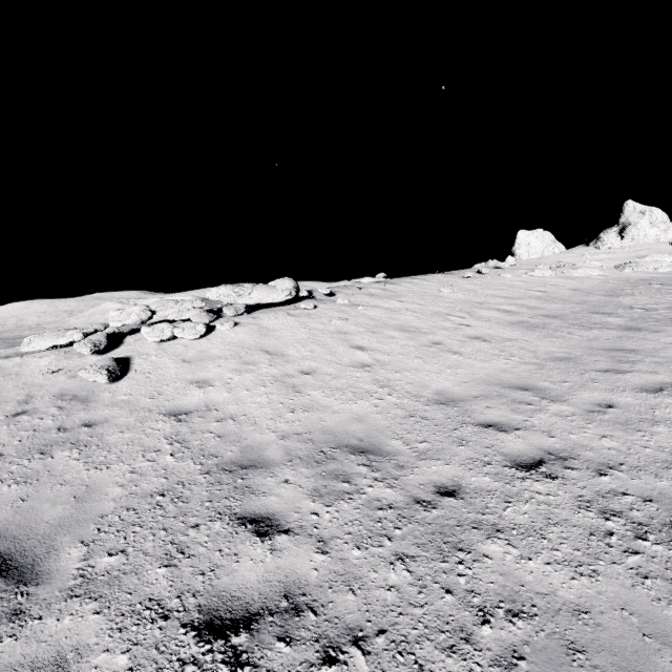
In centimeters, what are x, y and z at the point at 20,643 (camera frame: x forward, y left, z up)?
(261, 245, -238)

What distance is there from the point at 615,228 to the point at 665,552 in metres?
25.2

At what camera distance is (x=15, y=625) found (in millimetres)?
2729

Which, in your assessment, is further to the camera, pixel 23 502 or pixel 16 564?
pixel 23 502

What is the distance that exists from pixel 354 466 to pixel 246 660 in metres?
2.55

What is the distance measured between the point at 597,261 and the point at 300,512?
865 inches

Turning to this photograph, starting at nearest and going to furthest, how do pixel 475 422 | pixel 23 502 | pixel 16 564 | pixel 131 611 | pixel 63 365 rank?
pixel 131 611 → pixel 16 564 → pixel 23 502 → pixel 475 422 → pixel 63 365

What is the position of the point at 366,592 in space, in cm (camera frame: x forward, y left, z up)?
(303, -28, -231)

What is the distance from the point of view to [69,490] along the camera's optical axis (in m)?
4.27

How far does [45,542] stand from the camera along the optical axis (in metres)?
3.51

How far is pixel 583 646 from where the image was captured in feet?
8.45

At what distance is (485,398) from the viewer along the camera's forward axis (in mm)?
6824

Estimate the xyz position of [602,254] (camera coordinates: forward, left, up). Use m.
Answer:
(19.97, -15.82, 4.84)

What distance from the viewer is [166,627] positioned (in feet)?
8.94

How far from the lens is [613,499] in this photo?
403cm

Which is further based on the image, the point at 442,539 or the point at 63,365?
the point at 63,365

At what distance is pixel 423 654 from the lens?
256cm

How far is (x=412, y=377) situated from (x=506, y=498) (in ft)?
12.5

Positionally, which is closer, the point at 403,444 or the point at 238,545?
the point at 238,545

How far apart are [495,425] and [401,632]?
3.86 m

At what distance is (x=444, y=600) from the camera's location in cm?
297

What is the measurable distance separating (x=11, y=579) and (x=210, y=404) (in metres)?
3.59

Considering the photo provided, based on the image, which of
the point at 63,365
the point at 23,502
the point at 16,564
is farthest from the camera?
the point at 63,365
